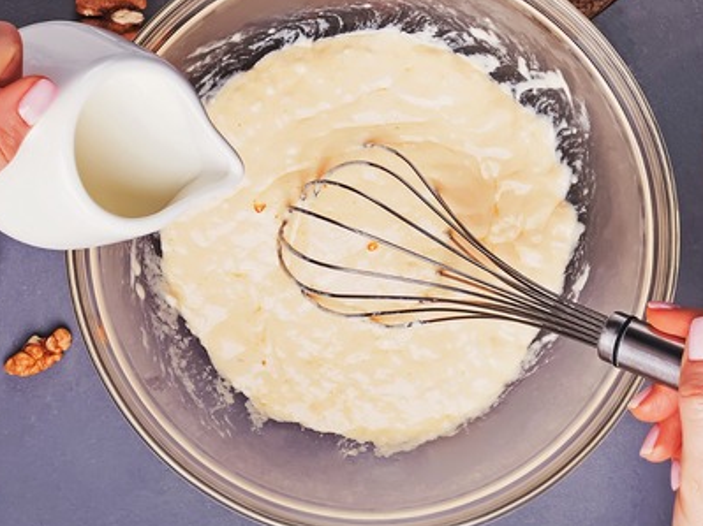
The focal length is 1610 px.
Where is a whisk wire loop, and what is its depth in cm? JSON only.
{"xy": [453, 278], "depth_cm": 63.3}
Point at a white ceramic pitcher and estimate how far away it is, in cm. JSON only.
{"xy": [106, 145], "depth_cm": 53.9}
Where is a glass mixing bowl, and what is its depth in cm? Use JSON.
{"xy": [596, 273], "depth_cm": 65.4}
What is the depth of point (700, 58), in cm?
68.1
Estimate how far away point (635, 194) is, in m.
0.635
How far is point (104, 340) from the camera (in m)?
0.628
